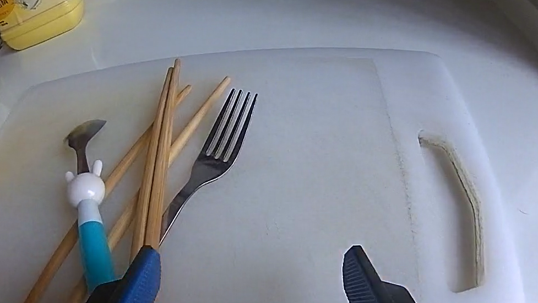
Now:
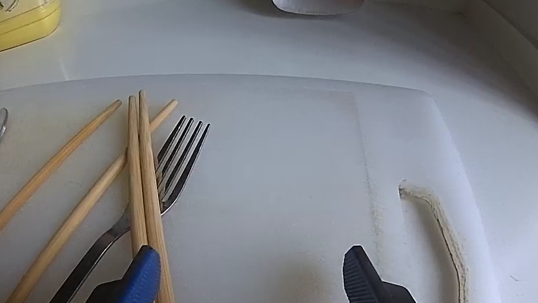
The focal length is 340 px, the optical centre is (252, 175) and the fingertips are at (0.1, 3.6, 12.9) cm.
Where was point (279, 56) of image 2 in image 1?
[302, 28]
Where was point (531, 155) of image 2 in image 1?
[535, 108]
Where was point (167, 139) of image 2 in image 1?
[221, 110]
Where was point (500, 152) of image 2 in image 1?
[506, 105]
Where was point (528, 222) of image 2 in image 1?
[534, 166]
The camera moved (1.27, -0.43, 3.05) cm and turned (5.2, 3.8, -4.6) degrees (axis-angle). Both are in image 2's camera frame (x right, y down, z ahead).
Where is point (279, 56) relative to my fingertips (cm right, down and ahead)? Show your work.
In image 1: (302, 28)
Lens distortion: too large to triangulate
Depth by eye ~ 26.4 cm
Right of the camera ~ 2.2 cm
Down from the camera ~ -9.7 cm
From the fingertips = (right, down, depth) - fingertips = (2.2, -9.7, 26.4) - (0.1, 3.6, 12.9) = (2.1, -13.3, 13.5) cm
If I closed now, would that point be between the fingertips? no
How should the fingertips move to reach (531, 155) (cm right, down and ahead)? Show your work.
In image 1: (535, 108)
Lens distortion: too large to triangulate
Depth by eye ~ 18.5 cm
Right of the camera ~ 20.3 cm
Down from the camera ~ -1.5 cm
From the fingertips = (right, down, depth) - fingertips = (20.3, -1.5, 18.5) - (0.1, 3.6, 12.9) = (20.2, -5.1, 5.6) cm
If I closed now, would that point be between the fingertips? no
